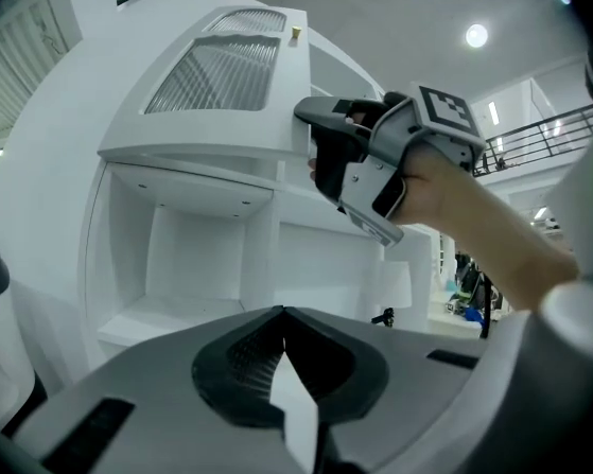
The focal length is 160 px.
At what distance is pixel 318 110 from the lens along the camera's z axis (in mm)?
136

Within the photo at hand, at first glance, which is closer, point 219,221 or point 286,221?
point 219,221

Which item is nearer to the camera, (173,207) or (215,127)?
(215,127)

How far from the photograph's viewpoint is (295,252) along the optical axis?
546 mm

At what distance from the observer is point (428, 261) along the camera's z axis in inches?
23.31

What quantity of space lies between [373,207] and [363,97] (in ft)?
2.688

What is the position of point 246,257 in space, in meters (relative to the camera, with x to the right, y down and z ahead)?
(-0.124, 0.052, 0.387)

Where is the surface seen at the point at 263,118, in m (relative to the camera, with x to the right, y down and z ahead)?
(-0.036, -0.136, 0.152)

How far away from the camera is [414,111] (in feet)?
0.292

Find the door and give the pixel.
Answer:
(220, 81)

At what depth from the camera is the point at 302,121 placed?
0.521 feet

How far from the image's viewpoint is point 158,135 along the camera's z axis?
126 mm

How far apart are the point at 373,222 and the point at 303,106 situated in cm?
14.4

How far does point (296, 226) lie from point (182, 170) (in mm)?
405

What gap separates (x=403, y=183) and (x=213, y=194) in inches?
10.35

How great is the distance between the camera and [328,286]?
1.996 feet

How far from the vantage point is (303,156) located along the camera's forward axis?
158mm
